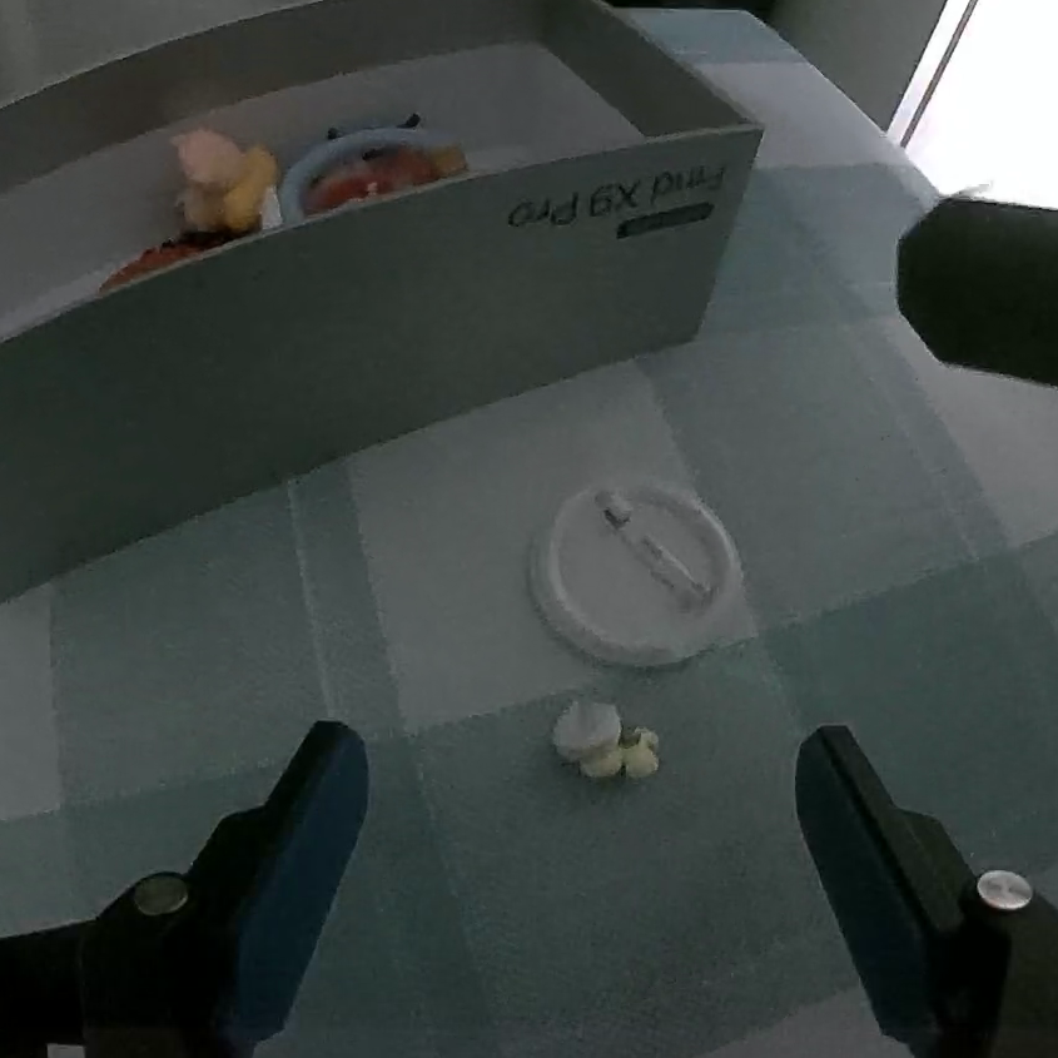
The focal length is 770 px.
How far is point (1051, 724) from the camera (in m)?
0.149
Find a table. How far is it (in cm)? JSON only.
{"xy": [1018, 599], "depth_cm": 16.3}
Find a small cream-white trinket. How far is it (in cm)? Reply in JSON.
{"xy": [605, 731], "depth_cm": 13.1}
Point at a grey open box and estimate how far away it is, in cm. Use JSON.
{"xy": [279, 373], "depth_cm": 12.9}
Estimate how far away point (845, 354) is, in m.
0.192
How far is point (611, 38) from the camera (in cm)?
16.2
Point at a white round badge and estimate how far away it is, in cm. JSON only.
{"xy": [639, 576], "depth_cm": 15.3}
